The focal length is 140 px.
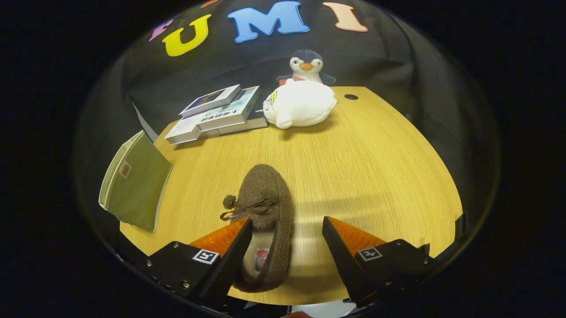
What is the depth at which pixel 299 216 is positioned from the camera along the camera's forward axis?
230 millimetres

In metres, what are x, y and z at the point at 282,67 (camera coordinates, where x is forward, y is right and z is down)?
(0.553, -0.022, -0.537)

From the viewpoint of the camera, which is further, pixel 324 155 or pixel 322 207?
pixel 324 155

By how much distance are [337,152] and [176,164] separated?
0.491 m

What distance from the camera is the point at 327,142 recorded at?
0.324 m

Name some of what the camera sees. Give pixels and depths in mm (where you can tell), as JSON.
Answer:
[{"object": "pompom", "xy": [229, 202], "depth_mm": 260}, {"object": "table", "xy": [375, 168], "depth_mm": 258}, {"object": "brown slipper", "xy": [265, 220], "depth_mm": 178}, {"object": "penguin toy", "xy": [306, 64], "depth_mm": 325}, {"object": "white plush toy", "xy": [300, 108], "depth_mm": 313}, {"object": "green storage box", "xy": [134, 181]}]

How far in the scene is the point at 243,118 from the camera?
1.221 ft

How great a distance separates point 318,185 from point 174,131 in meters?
0.512

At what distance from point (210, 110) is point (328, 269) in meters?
0.589

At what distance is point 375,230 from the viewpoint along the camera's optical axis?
7.25 inches

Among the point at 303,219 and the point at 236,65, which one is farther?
the point at 236,65

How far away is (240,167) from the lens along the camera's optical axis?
12.84 inches

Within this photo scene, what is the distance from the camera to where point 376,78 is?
0.480 meters

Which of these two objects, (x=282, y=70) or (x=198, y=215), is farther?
(x=282, y=70)

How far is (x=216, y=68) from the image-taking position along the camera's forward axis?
515mm

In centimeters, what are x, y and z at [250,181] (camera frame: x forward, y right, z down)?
(22.6, -5.9, 3.1)

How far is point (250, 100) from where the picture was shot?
0.415 metres

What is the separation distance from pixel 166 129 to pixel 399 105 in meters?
1.397
